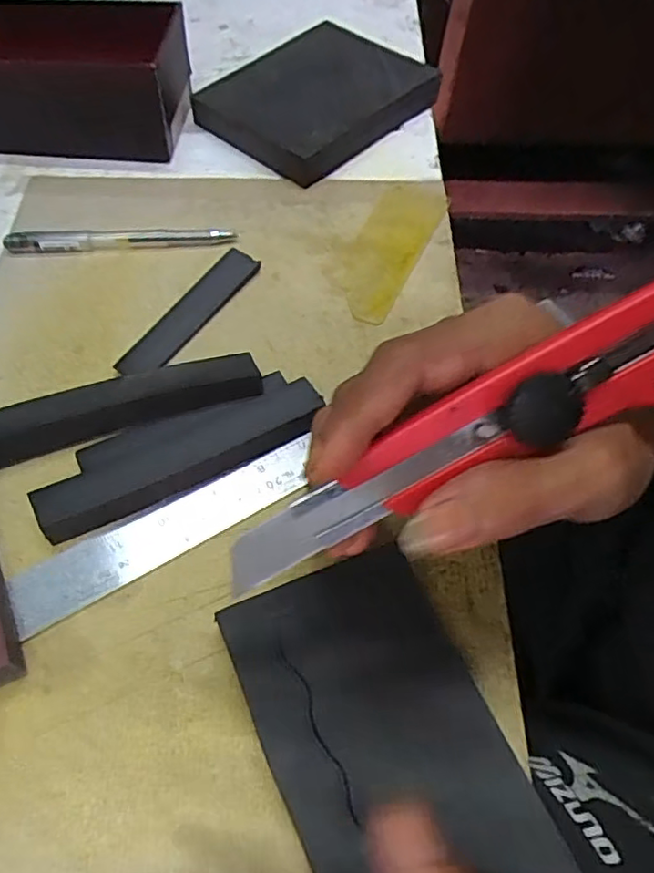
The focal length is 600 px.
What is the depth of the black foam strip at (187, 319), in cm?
34.7
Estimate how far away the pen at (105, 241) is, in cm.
38.1
